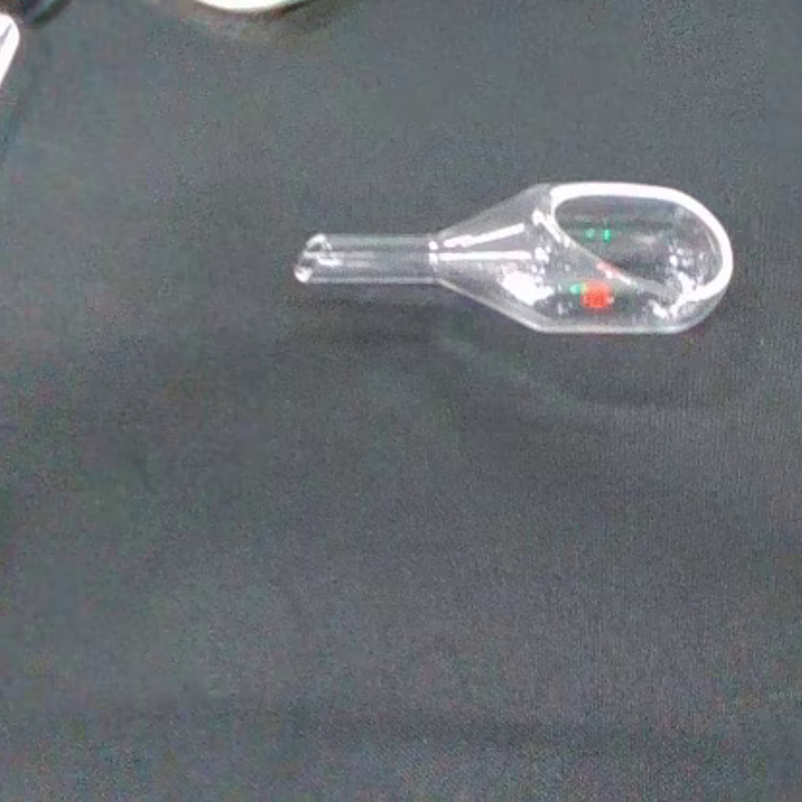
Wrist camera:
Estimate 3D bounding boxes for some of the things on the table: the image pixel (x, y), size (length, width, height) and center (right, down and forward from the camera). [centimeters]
1. clear glass scoop: [557, 257]; [10.6, 3.4, 2.8]; [2.8, -3.5, 28.9] cm

